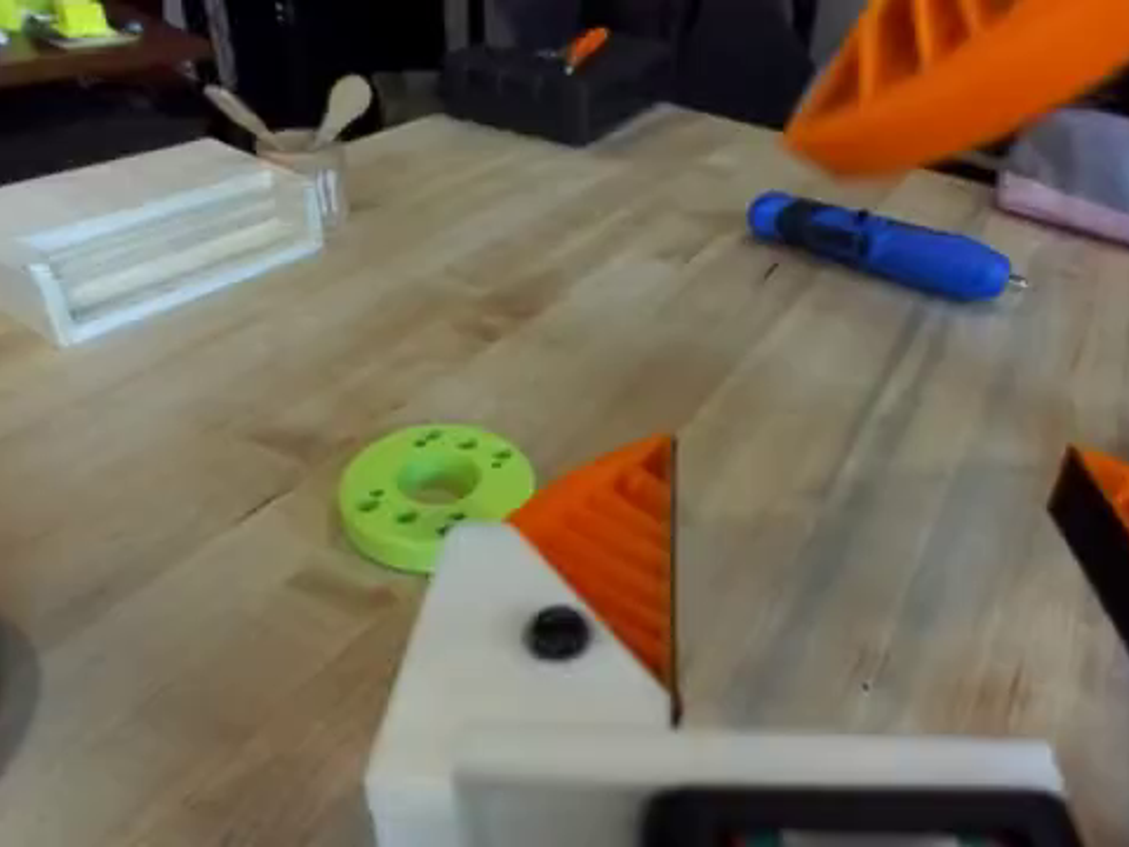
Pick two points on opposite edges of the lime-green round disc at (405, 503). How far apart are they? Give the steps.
Real size ≈ 8.5 cm
Edges: (352, 543), (496, 437)
Size in pixels = √((496 - 352)² + (543 - 437)²) = 179 px
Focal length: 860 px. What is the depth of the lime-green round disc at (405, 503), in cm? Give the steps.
Distance from the camera = focal length · real size / size in pixels = 860 · 8.5 / 179 = 40.8 cm
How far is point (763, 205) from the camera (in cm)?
69.8
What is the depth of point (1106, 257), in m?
0.756
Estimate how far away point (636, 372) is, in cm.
52.7
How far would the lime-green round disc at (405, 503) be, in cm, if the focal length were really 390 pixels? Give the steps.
Distance from the camera = focal length · real size / size in pixels = 390 · 8.5 / 179 = 18.5 cm
